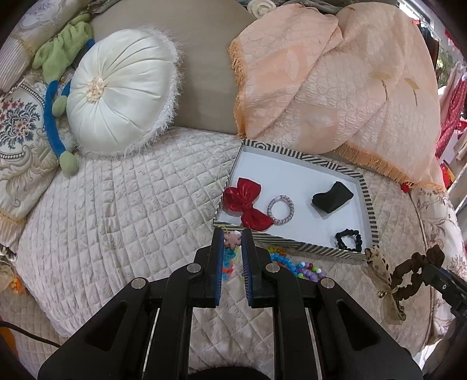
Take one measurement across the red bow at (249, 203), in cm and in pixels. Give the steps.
Real size ≈ 10.2 cm
Opposite edges: (230, 187), (273, 224)
Size in pixels = √((273 − 230)² + (224 − 187)²) = 57 px
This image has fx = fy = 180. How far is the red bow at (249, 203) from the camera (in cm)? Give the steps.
Depth = focal length × real size ÷ size in pixels = 180 × 10.2 ÷ 57 = 32.2 cm
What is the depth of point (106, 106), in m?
0.323
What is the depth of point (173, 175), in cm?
38.2
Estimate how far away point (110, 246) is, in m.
0.259
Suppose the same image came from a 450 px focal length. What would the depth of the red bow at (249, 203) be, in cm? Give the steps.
Depth = focal length × real size ÷ size in pixels = 450 × 10.2 ÷ 57 = 80.5 cm
